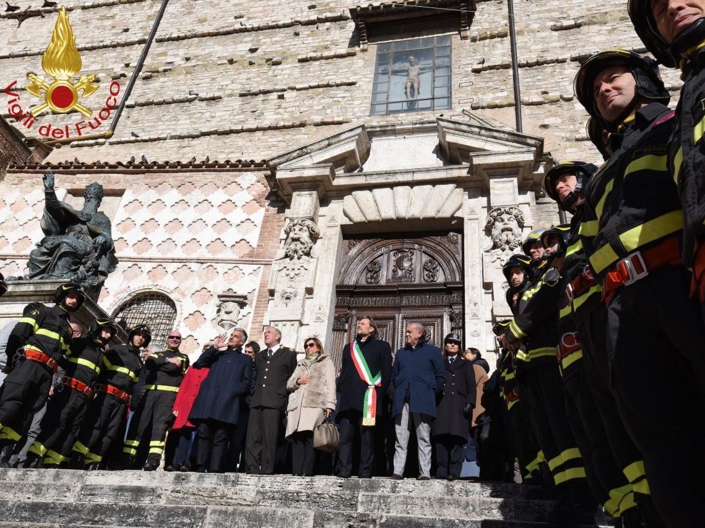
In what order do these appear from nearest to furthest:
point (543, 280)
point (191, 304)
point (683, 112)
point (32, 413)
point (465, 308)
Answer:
1. point (683, 112)
2. point (543, 280)
3. point (32, 413)
4. point (465, 308)
5. point (191, 304)

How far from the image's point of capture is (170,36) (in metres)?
16.3

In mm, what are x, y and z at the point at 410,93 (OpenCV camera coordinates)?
(1321, -3883, 12917)

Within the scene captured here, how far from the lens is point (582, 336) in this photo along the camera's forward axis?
2801mm

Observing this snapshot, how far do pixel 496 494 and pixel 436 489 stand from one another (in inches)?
19.3

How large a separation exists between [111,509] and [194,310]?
602 cm

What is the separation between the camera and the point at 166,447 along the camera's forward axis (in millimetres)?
7083

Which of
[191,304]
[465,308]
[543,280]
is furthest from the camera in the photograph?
[191,304]

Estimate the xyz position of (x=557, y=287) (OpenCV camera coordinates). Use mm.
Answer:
(1476, 167, 4090)

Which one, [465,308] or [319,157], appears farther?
[319,157]

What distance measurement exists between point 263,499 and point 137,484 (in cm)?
131

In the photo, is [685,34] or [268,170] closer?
[685,34]

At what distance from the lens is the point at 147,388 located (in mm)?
6968

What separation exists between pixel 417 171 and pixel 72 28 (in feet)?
44.7

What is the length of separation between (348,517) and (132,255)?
27.8 feet

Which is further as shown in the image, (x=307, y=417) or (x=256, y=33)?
(x=256, y=33)

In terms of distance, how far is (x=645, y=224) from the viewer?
233cm

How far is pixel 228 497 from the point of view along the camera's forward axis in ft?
15.4

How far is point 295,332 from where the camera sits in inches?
350

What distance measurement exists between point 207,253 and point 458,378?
6286mm

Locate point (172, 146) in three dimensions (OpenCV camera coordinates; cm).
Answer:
(-429, -281, 1364)

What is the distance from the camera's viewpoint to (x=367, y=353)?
20.2 feet

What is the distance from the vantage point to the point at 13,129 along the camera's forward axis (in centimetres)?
1366
